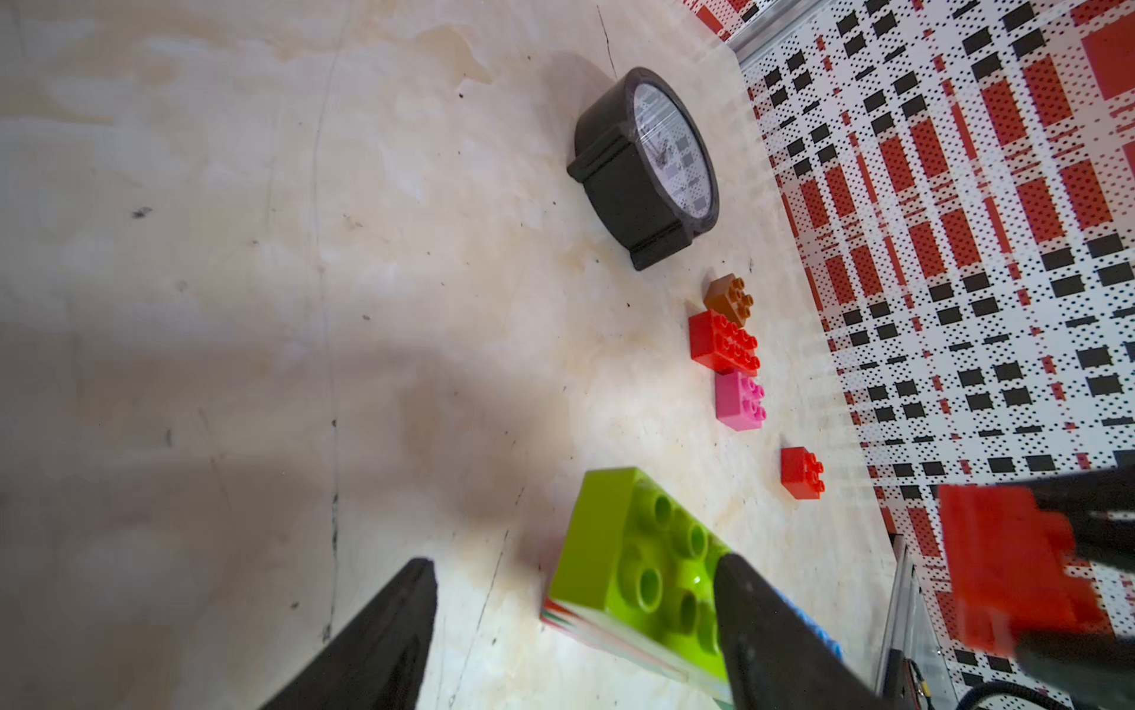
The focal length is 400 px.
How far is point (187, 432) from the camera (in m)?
0.102
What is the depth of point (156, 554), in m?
0.094
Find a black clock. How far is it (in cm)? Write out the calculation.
Position in the image: (640, 166)
Opposite edges: (598, 99), (694, 237)
Apparent span = sqrt((694 - 598)^2 + (237 - 99)^2) = 168 px
True span: about 9.6 cm
Distance = focal length * true span / apparent span = 400 * 9.6 / 168 = 22.9 cm
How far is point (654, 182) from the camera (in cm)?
22.5
